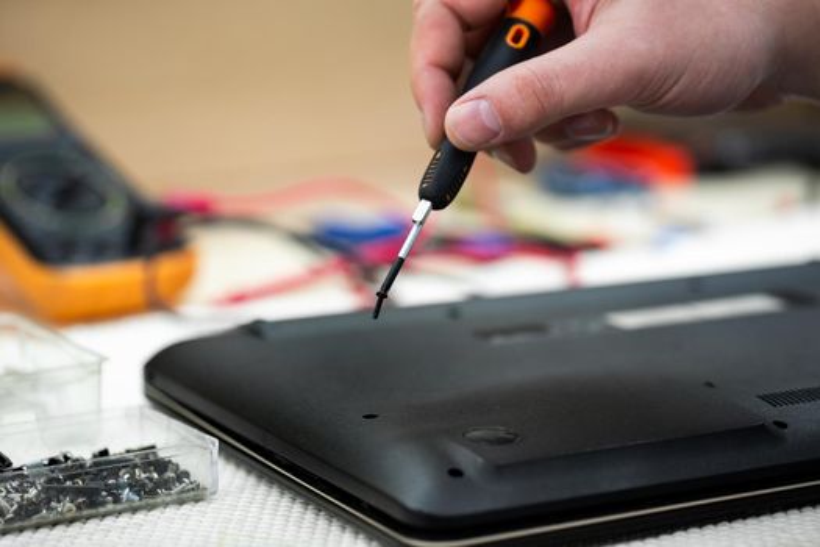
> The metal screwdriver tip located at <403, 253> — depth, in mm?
The metal screwdriver tip located at <403, 253> sits about 649 mm away.
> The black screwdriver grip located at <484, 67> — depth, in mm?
The black screwdriver grip located at <484, 67> sits about 690 mm away.
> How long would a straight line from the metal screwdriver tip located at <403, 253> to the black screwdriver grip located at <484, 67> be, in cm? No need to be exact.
Around 8 cm, point to point.
